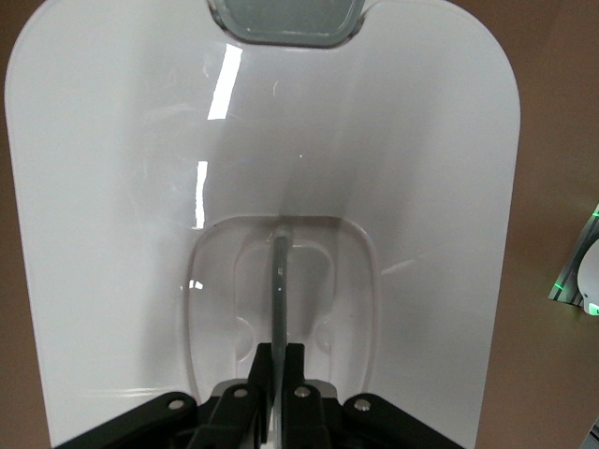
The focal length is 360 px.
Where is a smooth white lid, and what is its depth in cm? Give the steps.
Pixel: (122, 187)
Edges: (20, 224), (507, 224)
Size in the image = 507 - 20 = 487 px
True size ≈ 25.3 cm
Distance = focal length · true size / size in the image = 360 · 25.3 / 487 = 18.7 cm
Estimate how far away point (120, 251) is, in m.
0.185
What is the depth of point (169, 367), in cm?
19.7
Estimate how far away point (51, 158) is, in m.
0.165
